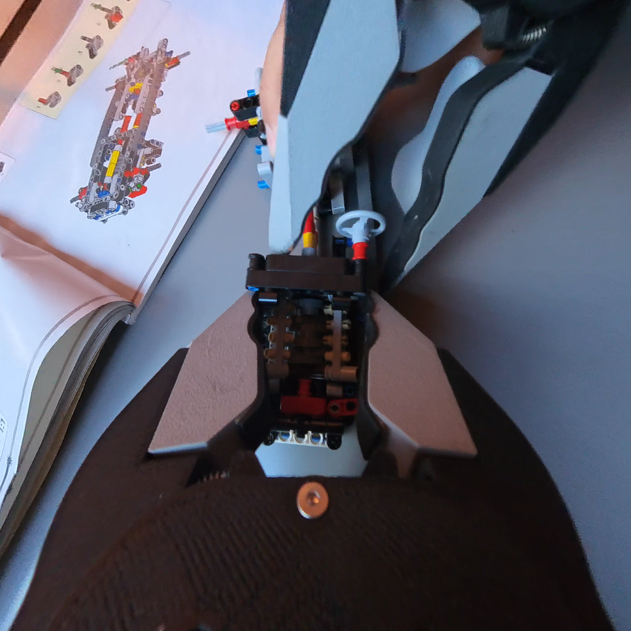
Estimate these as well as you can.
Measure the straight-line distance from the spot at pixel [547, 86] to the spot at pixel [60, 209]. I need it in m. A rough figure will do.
0.29
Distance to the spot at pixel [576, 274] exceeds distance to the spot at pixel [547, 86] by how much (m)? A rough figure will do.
0.06
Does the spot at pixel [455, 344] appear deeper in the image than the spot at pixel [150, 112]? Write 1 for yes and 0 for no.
0
